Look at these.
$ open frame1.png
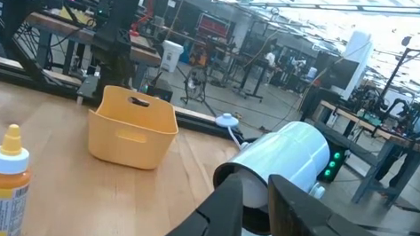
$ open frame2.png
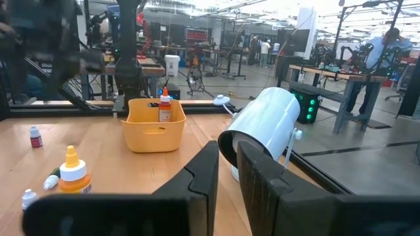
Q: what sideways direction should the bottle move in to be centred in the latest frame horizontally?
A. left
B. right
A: B
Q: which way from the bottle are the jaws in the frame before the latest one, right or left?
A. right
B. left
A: A
